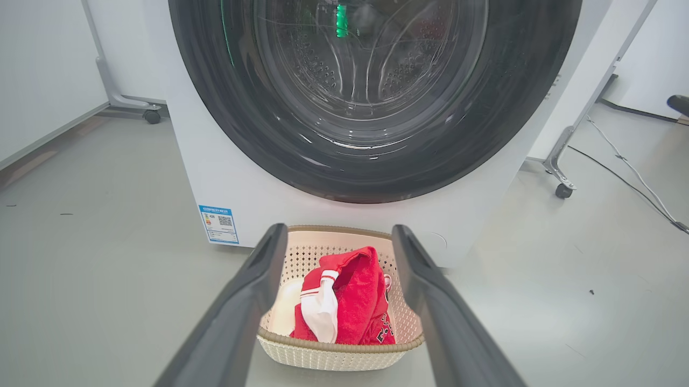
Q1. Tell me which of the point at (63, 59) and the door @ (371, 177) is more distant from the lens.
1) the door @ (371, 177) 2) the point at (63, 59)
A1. 2

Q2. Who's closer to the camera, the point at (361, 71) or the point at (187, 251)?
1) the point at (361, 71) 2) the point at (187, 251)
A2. 1

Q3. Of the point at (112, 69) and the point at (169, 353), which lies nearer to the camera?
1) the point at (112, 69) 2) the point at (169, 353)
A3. 2

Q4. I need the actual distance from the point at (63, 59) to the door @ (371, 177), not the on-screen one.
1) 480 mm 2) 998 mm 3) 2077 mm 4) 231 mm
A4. 2

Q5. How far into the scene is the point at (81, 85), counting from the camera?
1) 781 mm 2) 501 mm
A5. 1

